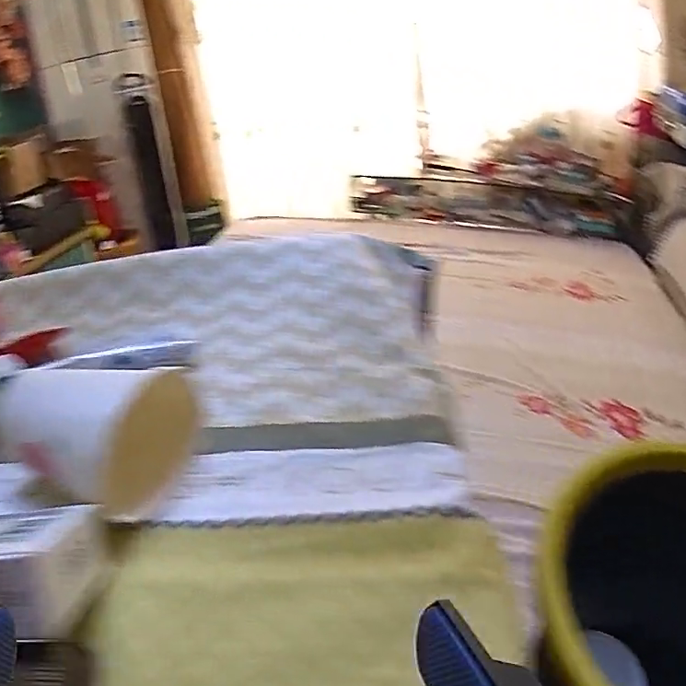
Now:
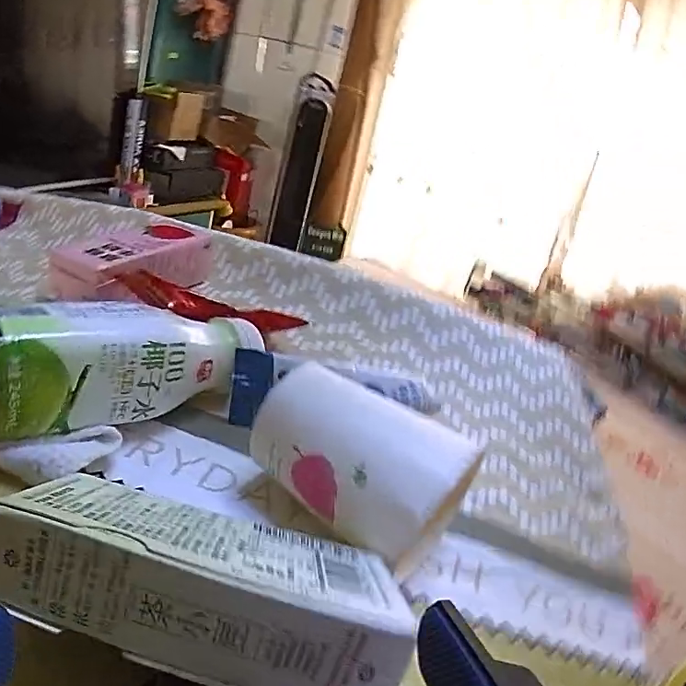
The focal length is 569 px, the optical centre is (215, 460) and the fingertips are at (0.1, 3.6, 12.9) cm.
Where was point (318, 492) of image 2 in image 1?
[42, 471]
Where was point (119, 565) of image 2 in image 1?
out of view
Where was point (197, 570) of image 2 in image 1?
out of view
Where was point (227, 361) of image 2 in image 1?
out of view
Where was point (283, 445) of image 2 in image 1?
[15, 446]
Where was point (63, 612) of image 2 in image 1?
out of view
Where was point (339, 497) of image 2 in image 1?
[53, 469]
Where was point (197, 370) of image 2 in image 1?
out of view
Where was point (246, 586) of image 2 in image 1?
out of view
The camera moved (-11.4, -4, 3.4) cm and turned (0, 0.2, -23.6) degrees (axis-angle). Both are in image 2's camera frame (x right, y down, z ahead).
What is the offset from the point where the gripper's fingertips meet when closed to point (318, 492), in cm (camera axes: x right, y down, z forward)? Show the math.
Same point in image 1: (42, 471)
Lens distortion: small
With the camera's turn undone = (42, 471) rotated by (0, -0.2, 23.6) degrees = (50, 400)
Shift in x = 50 − 318 = -268 px
Pixels from centre = 50 − 215 = -165 px
Depth = (focal length × move right − pixels from centre × move ahead) / shift = (569 × (-11.4) − (-165) × 3.4) / (-268) = (-6486.6 − (-561)) / (-268) = -5925.6 / (-268) = 22.1 cm
Right of the camera = (x − centre x) × depth / focal length = (318 − 215) × 22.1 / 569 = 4.0 cm
Down from the camera = (y − centre y) × depth / focal length = (492 − 460) × 22.1 / 569 = 1.2 cm
From the fingertips = (right, down, depth) − fingertips = (4.0, 1.2, 22.1) − (0.1, 3.6, 12.9) = (3.9, -2.4, 9.2) cm
Would closing now pinch that exact spot? no
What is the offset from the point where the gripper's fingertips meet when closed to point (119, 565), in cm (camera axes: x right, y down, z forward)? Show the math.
Same point in image 1: out of view, so can't triangulate
Depth ≈ 14.0 cm
Right of the camera = (x − centre x) × depth / focal length = (119 − 215) × 14.0 / 569 = -2.4 cm
Down from the camera = (y − centre y) × depth / focal length = (565 − 460) × 14.0 / 569 = 2.6 cm
From the fingertips = (right, down, depth) − fingertips = (-2.4, 2.6, 14.0) − (0.1, 3.6, 12.9) = (-2.5, -1.0, 1.1) cm
Would closing now pinch that exact spot? maybe
